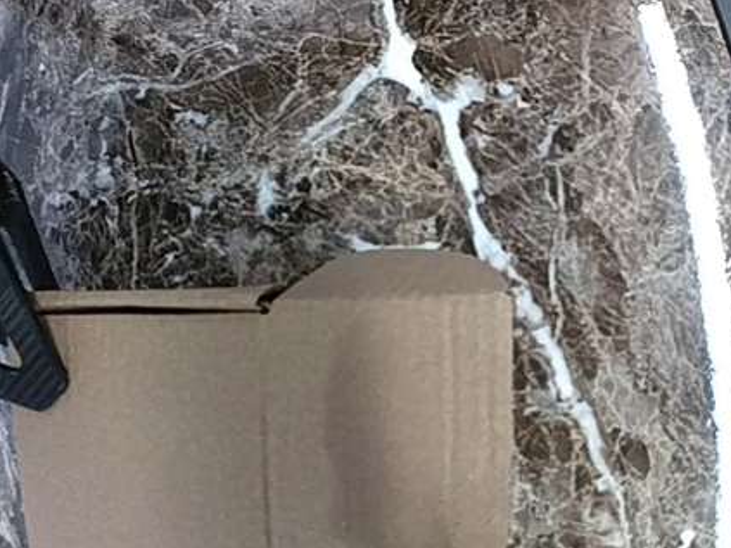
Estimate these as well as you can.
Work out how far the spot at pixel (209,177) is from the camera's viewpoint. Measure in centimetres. 21.8
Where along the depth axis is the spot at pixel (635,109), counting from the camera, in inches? 6.8
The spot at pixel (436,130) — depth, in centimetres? 19.2
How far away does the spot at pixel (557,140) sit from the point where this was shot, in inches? 7.1
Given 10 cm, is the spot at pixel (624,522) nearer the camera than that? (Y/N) N.
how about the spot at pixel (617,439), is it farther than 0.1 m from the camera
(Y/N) Y.
